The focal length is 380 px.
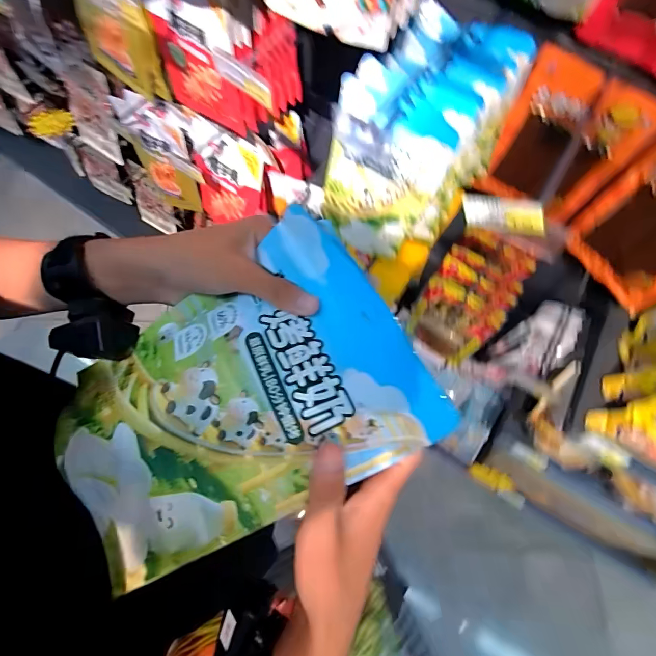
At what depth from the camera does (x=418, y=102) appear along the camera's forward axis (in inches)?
18.91

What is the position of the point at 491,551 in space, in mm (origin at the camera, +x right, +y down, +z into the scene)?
(538, 737, 1286)

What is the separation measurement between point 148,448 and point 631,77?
0.699 m

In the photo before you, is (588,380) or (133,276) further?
(588,380)

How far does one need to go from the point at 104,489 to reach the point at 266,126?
825 mm

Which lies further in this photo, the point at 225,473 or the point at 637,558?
the point at 637,558

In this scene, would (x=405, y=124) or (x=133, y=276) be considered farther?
(x=405, y=124)

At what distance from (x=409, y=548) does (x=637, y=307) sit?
1.065m

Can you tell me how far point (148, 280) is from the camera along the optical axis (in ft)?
0.893

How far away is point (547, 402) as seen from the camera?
84.2cm

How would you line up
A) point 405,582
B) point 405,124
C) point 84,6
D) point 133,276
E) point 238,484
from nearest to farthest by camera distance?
point 238,484 < point 133,276 < point 405,124 < point 84,6 < point 405,582

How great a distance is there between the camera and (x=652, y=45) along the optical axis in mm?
450

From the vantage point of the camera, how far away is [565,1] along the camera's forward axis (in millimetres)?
454

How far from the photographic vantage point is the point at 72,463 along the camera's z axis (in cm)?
24.7

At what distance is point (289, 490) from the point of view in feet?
0.782

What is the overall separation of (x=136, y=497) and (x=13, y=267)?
209mm

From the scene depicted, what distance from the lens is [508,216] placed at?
38.8cm

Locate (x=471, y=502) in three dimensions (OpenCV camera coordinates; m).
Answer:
(0.501, 0.609, 1.360)

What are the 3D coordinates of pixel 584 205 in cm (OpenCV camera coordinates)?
(43.9, -21.0, 64.9)

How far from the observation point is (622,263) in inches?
25.25

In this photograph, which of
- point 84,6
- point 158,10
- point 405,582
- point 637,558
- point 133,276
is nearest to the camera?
point 133,276

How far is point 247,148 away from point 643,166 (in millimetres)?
736

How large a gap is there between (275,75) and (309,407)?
706mm
